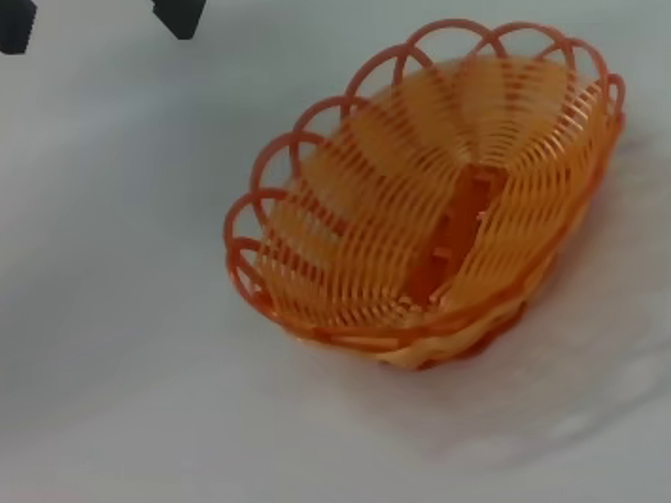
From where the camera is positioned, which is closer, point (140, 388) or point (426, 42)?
point (140, 388)

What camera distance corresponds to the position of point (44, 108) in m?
0.596

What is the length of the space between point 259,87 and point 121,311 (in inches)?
5.88

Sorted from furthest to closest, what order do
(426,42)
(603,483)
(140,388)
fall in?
(426,42) > (140,388) > (603,483)

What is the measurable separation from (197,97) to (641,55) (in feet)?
0.706

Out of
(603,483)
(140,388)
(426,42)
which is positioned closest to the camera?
(603,483)

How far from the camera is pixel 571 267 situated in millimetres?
406

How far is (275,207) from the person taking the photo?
467mm

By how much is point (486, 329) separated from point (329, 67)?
0.207 m

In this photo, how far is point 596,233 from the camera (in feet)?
1.360

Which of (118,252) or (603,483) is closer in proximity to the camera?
(603,483)

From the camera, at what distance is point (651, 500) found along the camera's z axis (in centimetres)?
32.6

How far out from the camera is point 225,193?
49.6cm

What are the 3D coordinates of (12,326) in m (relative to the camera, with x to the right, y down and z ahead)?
(-0.126, 0.029, 0.468)

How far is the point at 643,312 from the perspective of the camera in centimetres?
37.9

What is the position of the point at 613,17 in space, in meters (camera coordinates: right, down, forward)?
(0.128, -0.108, 0.517)

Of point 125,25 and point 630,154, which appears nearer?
point 630,154

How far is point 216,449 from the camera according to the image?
0.388m

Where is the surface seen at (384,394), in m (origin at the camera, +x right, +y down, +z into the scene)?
(0.016, 0.047, 0.385)

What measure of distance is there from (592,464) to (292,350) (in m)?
0.119

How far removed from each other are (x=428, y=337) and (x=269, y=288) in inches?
2.97

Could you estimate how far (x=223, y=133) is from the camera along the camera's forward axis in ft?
1.747

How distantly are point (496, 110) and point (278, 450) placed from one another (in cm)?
16.6
